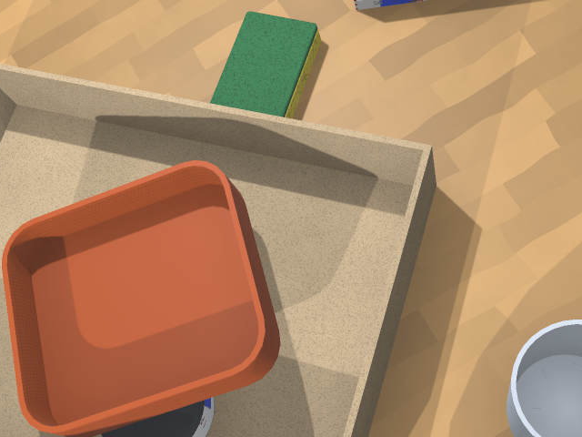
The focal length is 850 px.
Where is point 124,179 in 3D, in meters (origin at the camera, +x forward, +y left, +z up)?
(0.738, 0.145, 0.034)

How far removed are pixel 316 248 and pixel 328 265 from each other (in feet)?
0.06

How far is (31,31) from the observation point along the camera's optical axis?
0.82 m

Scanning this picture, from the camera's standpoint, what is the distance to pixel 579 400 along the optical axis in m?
0.60

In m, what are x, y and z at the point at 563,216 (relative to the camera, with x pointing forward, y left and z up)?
(0.652, -0.208, 0.002)

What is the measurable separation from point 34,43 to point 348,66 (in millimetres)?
309

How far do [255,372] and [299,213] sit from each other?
6.09 inches

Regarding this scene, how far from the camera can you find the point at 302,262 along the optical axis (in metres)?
0.68

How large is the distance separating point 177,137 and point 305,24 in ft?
0.48

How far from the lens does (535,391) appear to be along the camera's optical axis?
0.61 m

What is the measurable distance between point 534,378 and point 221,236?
0.25 meters

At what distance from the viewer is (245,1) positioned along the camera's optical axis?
0.78 meters

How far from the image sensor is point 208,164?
635mm

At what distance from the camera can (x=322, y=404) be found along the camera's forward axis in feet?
2.08

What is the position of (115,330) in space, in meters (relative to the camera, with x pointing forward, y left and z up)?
(0.647, 0.133, -0.085)

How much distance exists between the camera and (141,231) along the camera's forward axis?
672 mm

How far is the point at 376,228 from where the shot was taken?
67.6cm
